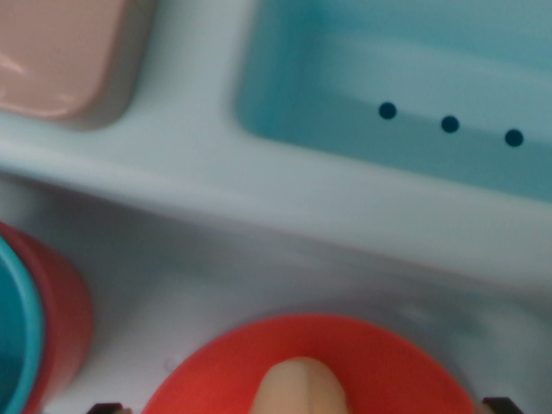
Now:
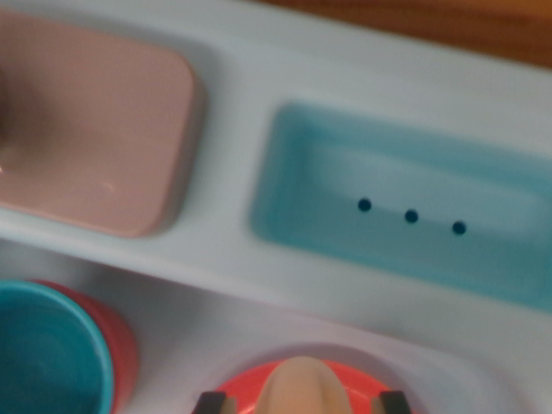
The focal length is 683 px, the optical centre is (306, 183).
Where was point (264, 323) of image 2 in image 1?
[256, 270]
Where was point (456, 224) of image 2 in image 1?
[509, 134]
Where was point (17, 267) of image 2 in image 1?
out of view
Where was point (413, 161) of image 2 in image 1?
[453, 48]
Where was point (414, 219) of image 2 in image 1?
[453, 128]
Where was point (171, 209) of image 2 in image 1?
[118, 84]
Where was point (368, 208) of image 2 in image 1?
[392, 115]
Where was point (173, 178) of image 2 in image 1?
[119, 36]
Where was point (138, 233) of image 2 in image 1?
[68, 117]
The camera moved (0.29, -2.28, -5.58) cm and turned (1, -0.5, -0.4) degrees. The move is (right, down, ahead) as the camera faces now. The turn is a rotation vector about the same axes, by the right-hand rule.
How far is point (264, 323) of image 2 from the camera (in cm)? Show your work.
Same point in image 1: (256, 270)
Lens distortion: small
Corrected for the turn = (256, 270) rotated by (-1, 0.5, 0.4) degrees = (261, 282)
Parallax in y = 282 - 323 = -41 px
Pixels from centre = 282 - 183 = 99 px
Depth = (focal length · move down - pixels from centre · move ahead) / parallax = (683 · (-2.28) - 99 · (-5.58)) / (-41) = (-1557.24 - (-552.42)) / (-41) = -1004.82 / (-41) = 24.5 cm
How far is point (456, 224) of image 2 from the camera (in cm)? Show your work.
Same point in image 1: (509, 134)
Lens distortion: small
Corrected for the turn = (509, 134) rotated by (-1, 0.5, 0.4) degrees = (516, 147)
Parallax in y = 147 - 224 = -77 px
Pixels from centre = 147 - 183 = -36 px
Depth = (focal length · move down - pixels from centre · move ahead) / parallax = (683 · (-2.28) - (-36) · (-5.58)) / (-77) = (-1557.24 - 200.88) / (-77) = -1758.12 / (-77) = 22.8 cm
